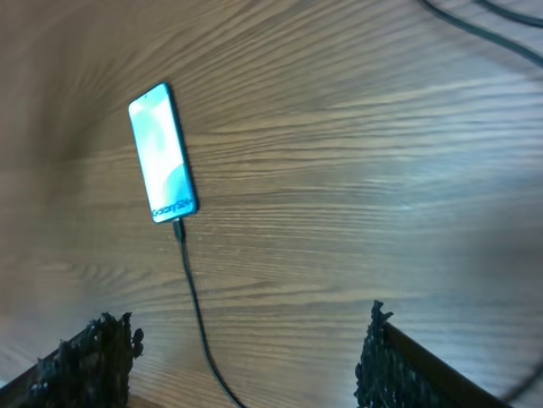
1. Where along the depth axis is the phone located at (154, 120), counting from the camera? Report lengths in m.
approx. 0.441 meters
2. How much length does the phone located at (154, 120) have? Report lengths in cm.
approx. 15.8 centimeters
